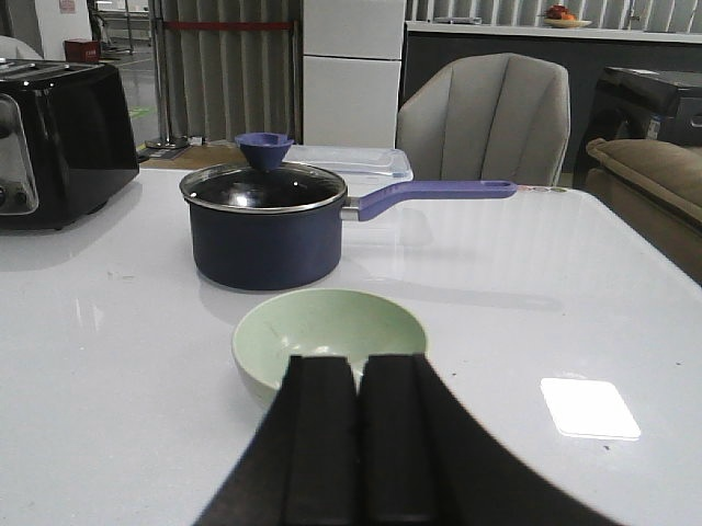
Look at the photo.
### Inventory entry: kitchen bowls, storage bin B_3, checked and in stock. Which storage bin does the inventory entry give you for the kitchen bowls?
The kitchen bowls are listed in storage bin B_3.

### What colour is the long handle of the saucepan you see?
The saucepan's handle is purple.

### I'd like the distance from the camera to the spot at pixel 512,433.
approx. 37.5 centimeters

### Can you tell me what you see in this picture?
I see a white table with a light green bowl near my dark gripper, a dark blue lidded saucepan behind it and a black toaster on the left, with a grey padded chair and other furnishings in the background.

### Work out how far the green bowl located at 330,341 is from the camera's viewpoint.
approx. 43.6 centimeters

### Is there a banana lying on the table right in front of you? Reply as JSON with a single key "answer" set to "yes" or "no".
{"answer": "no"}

